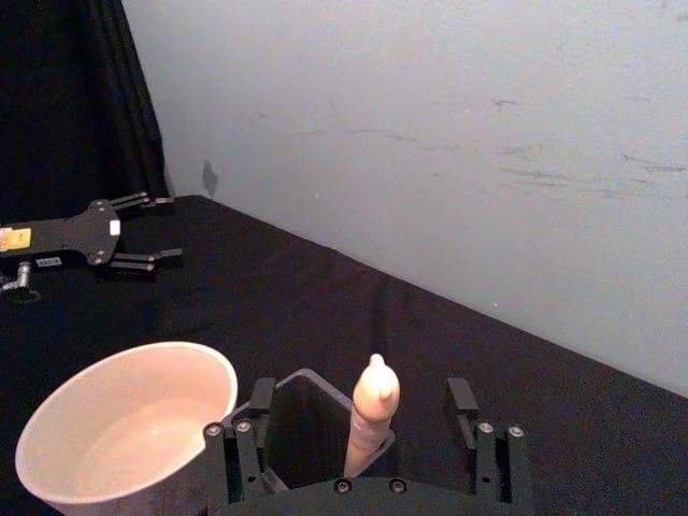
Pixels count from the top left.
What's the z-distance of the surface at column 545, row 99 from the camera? 345 mm
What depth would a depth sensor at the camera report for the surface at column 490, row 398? 355 mm
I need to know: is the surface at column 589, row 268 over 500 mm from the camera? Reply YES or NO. NO
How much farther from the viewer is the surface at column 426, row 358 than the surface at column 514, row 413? 64 mm
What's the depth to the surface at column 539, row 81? 343 mm
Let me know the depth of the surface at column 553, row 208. 373 mm
